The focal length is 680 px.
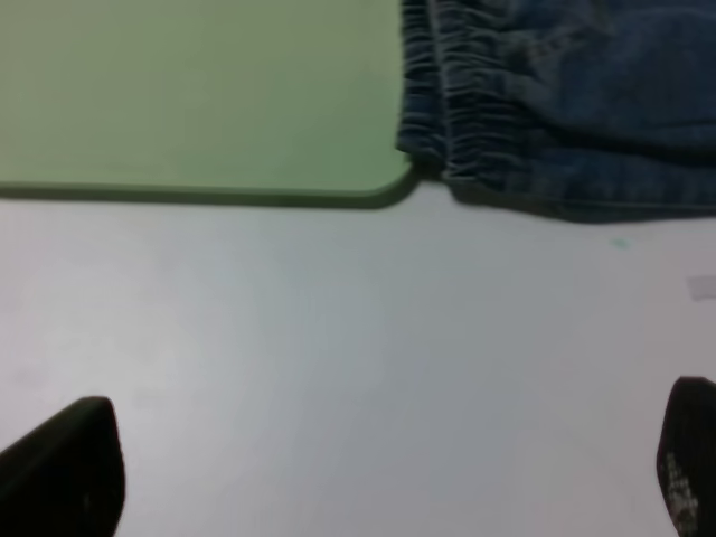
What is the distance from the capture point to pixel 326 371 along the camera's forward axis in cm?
34.2

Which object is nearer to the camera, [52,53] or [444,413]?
[444,413]

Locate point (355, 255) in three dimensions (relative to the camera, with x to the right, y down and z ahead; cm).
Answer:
(-0.1, -0.5, 36.6)

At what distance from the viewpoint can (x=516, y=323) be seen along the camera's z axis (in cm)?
35.4

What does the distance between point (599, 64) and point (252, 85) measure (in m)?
0.194

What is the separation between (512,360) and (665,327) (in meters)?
0.083

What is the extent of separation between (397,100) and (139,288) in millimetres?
180

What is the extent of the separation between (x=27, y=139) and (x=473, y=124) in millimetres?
246

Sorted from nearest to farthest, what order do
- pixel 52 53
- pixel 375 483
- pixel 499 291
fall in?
1. pixel 375 483
2. pixel 499 291
3. pixel 52 53

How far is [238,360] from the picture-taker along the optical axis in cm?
34.2

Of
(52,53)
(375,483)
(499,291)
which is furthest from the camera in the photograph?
(52,53)

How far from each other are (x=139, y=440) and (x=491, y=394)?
172 millimetres

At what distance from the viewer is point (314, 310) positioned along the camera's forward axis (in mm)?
354

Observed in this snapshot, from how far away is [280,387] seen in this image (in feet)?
1.109

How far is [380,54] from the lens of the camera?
411 millimetres

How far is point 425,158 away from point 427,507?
0.583ft

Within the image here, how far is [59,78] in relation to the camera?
1.305 feet

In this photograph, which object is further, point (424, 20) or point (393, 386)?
point (424, 20)

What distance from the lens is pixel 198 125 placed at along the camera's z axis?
1.276 feet

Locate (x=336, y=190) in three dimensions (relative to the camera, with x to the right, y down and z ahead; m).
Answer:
(-0.011, -0.040, 0.368)

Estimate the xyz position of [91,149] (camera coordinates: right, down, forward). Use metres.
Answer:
(-0.148, -0.064, 0.381)

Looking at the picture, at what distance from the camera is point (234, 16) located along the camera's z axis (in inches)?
16.47

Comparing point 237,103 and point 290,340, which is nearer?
point 290,340
